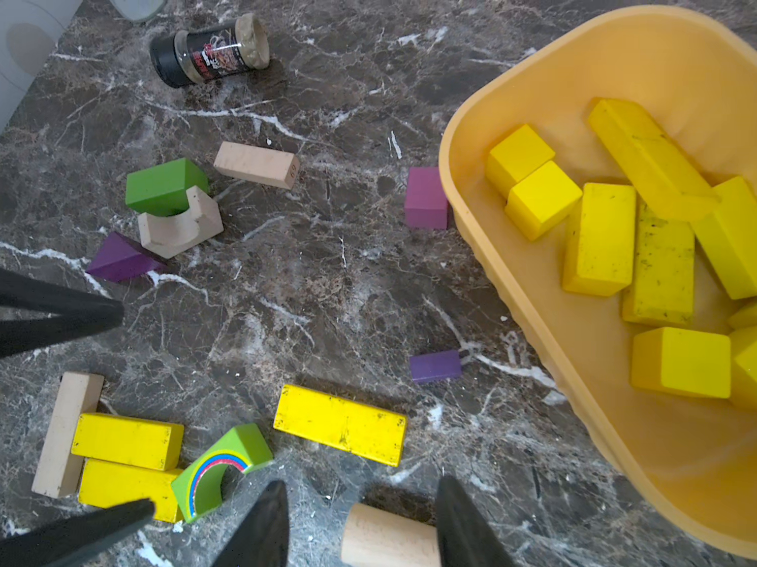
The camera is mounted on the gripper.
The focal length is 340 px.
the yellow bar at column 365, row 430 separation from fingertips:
13.3 centimetres
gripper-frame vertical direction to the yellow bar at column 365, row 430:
down
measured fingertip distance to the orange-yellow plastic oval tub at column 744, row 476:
21.5 centimetres
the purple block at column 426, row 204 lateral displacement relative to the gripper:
right by 4.3 centimetres
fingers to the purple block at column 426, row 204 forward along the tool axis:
17.5 centimetres
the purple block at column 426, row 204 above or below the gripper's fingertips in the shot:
above
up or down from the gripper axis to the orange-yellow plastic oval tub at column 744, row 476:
down
